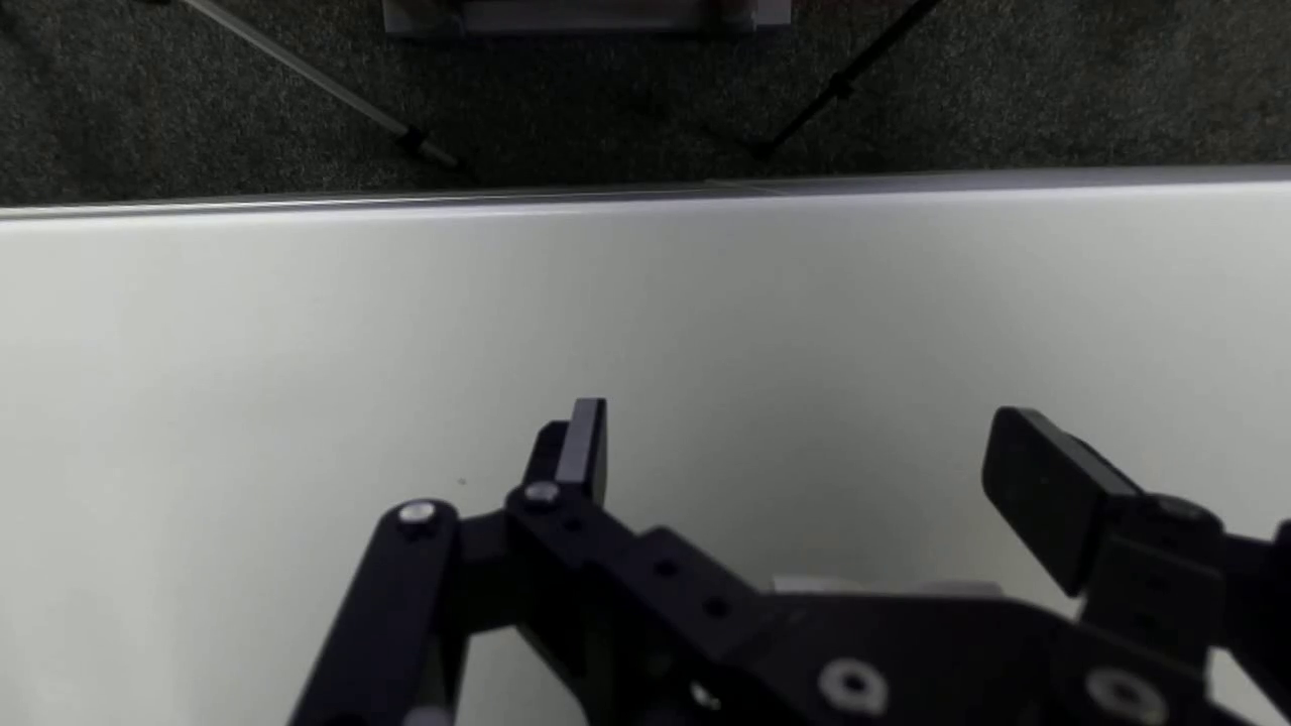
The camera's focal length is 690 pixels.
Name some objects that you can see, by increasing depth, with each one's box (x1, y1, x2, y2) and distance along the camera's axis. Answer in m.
white object: [0, 168, 1291, 726]; 0.283 m
black tripod: [752, 0, 941, 158]; 0.906 m

